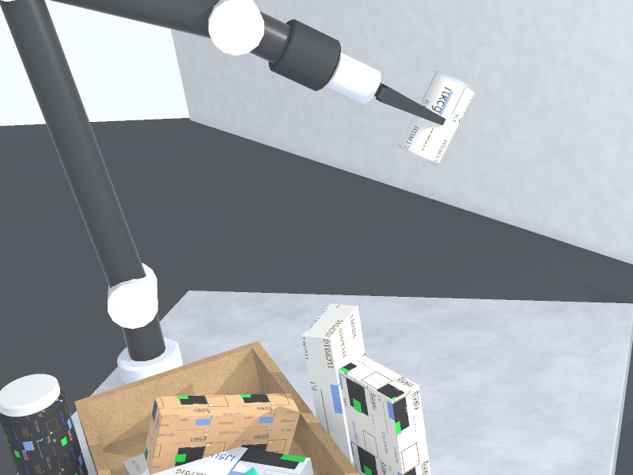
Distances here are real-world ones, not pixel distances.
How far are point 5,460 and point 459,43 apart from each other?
7.357 feet

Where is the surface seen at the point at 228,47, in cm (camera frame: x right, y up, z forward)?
(-11.3, 24.5, 128.5)

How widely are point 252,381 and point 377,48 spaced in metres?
3.122

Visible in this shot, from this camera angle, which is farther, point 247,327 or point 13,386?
point 247,327

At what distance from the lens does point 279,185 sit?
4.839 metres

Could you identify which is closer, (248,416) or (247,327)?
(248,416)

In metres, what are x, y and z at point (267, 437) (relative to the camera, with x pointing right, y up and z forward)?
(-0.058, -0.238, 1.192)

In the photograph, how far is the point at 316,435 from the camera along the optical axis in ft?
3.839

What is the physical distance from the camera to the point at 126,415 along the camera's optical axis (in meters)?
1.342

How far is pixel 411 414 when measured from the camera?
1.068m

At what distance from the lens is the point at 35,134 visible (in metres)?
6.375

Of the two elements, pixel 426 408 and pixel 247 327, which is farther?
pixel 247 327

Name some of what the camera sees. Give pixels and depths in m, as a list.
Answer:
- box (217, 427): 1.158 m
- can (446, 105): 1.396 m

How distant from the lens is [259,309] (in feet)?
5.394

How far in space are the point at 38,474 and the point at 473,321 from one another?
662 millimetres

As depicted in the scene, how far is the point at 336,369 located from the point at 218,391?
266 millimetres

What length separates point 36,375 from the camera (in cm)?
125.1

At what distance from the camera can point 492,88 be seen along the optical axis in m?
3.827
